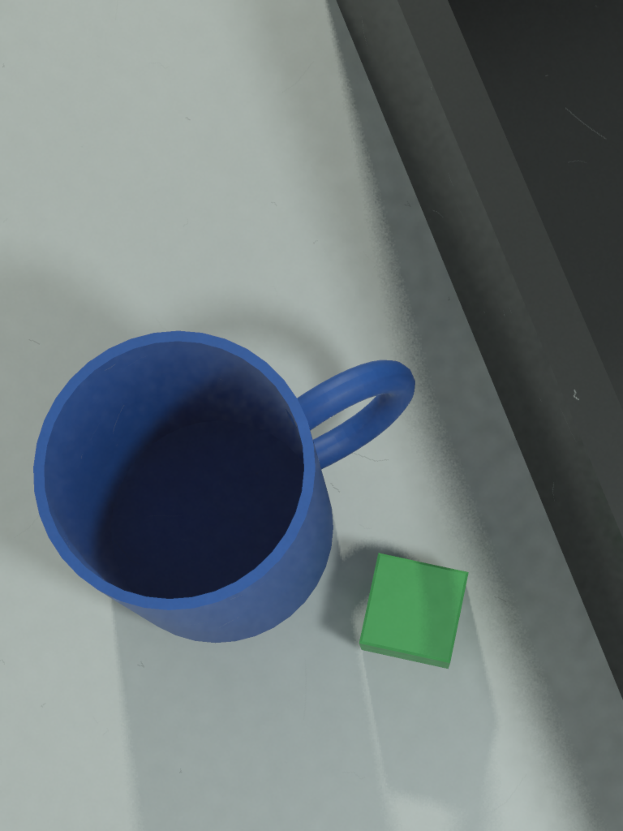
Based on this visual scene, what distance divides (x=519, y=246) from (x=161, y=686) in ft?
0.653

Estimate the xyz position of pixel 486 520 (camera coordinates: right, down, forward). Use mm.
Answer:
(58, 35, 556)

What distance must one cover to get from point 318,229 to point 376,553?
11.6 cm

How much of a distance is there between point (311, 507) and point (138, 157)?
187 mm

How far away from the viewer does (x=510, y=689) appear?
54.4 cm

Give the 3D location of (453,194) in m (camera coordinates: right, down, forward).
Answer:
(0.043, -0.066, 0.499)

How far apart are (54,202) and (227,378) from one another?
129 millimetres

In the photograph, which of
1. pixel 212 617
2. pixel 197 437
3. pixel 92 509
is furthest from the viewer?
pixel 197 437

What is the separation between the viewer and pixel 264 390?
0.487m

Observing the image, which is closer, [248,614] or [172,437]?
[248,614]

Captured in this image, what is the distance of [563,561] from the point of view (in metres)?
0.552

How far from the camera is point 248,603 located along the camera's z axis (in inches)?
18.64

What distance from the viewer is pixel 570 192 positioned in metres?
0.576

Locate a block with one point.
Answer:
(413,610)

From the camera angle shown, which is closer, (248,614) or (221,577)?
(248,614)

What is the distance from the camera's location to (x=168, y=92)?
0.596 metres

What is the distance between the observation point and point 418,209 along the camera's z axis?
0.581m

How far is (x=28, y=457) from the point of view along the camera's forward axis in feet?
1.870
